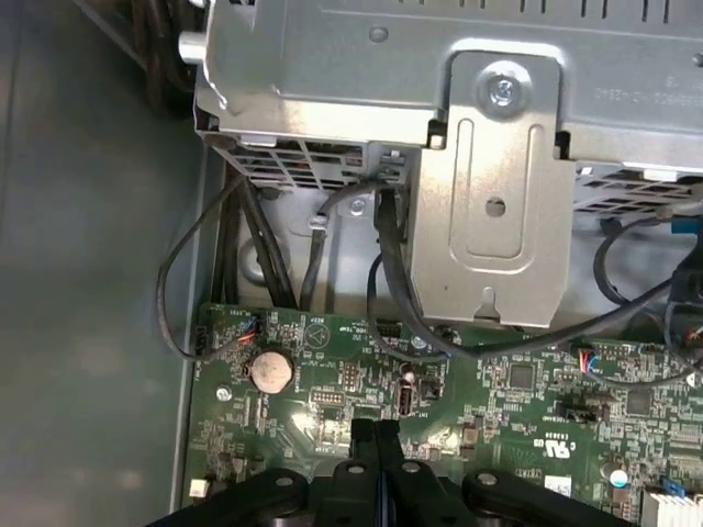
Q1. Point to a grey metal drive cage, then give the depth in cm. Return JSON.
A1. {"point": [494, 166], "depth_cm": 13}

Q2. How far is the spot at (676, 492) from me, looking through this camera, in cm? No need to be exact. Return JSON.
A2. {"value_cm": 20}

Q3. The green board located at (494, 390) — depth, in cm? No need to be exact. Return JSON.
A3. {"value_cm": 21}

Q4. How far from the camera would you say the spot at (599, 236) is, in cm? No need to be exact. Return JSON.
A4. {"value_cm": 23}

Q5. The round coin battery — depth, in cm? No need to be exact. Return JSON.
A5. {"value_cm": 21}

